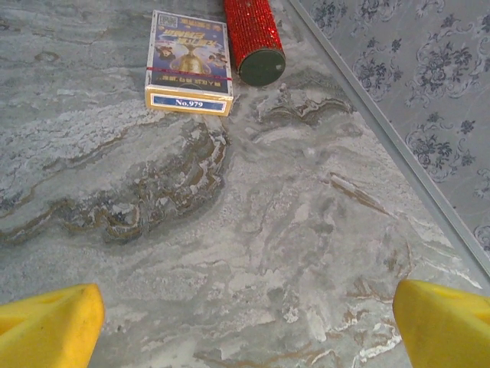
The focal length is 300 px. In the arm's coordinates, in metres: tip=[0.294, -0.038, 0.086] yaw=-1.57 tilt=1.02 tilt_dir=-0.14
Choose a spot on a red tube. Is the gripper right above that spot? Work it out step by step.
Red tube: pixel (253, 34)
Where the gripper would land: (217, 327)
Error right in the image ≈ 0.013 m
Error up in the image ≈ 0.196 m
Image right, in the arm's axes = (cos(yaw), sin(yaw)) = (cos(-1.57), sin(-1.57)) = (0.001, -1.000)
Image up, in the arm's axes = (-sin(yaw), cos(yaw)) = (1.000, 0.001)
Move = error right × image right + error up × image up = 0.013 × (0.001, -1.000) + 0.196 × (1.000, 0.001) = (0.196, -0.013) m
Target = tip + move = (0.294, -0.038) + (0.196, -0.013) = (0.490, -0.051) m
Length of the move = √(0.196² + (-0.013)²) = 0.196 m
Lined up (within 0.02 m)? 0.196 ≥ 0.02, so no
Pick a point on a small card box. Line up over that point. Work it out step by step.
Small card box: pixel (189, 61)
Where the gripper would land: (217, 327)
Error right in the image ≈ -0.031 m
Error up in the image ≈ 0.172 m
Image right, in the arm's axes = (cos(yaw), sin(yaw)) = (cos(-1.57), sin(-1.57)) = (0.001, -1.000)
Image up, in the arm's axes = (-sin(yaw), cos(yaw)) = (1.000, 0.001)
Move = error right × image right + error up × image up = -0.031 × (0.001, -1.000) + 0.172 × (1.000, 0.001) = (0.172, 0.031) m
Target = tip + move = (0.294, -0.038) + (0.172, 0.031) = (0.466, -0.007) m
Length of the move = √(0.172² + 0.031²) = 0.175 m
Lined up already (within 0.02 m)? 0.175 ≥ 0.02, so no
